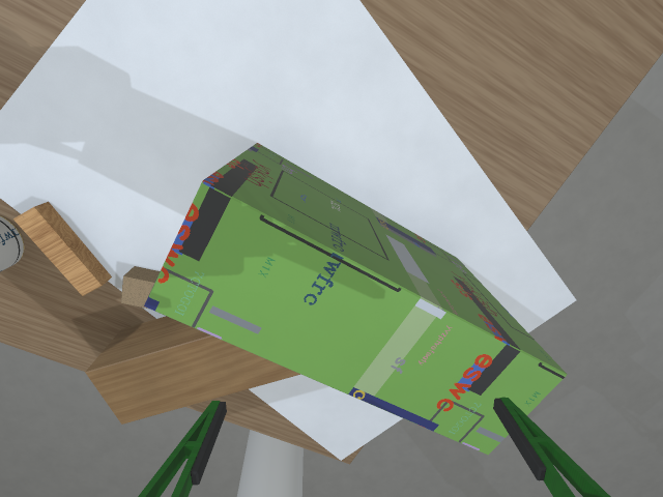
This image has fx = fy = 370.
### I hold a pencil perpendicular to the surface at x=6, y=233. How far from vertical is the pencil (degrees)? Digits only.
90

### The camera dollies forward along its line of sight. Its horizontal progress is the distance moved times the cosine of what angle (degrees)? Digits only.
68

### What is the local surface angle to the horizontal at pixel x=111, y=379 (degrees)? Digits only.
0

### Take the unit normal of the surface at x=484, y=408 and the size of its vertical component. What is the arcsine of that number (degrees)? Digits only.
90

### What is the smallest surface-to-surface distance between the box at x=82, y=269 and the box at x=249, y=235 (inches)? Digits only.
5.0

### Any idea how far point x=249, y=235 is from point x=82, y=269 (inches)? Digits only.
9.5

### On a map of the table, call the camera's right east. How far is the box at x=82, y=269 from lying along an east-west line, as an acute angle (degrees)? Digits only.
63

